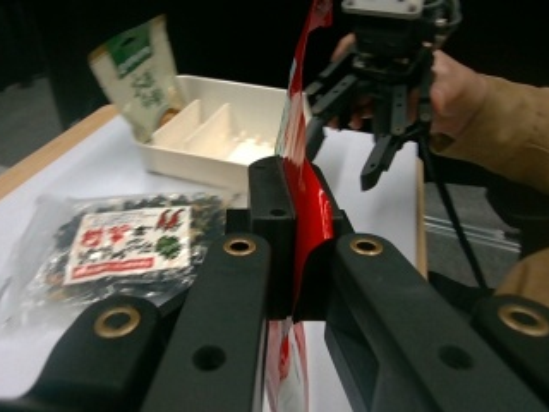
What depth would a depth sensor at the camera report for the point at [127, 72]? Answer in m. Leave out the unit. -> 0.459
If you stretched a string from the point at [254, 110] straight to the point at [127, 72], how long would it be? Answer in m. Leave out the unit. -> 0.181
Of the point at [263, 139] and the point at [105, 74], is the latter farther from the camera? Return a boolean. -> false
So how far away from us is the point at [331, 239] in this picture? Answer in m. Leave out the unit. -> 0.082
Give me the range from the camera to the point at [237, 301]. Answer in m. Leave out the unit. -> 0.062
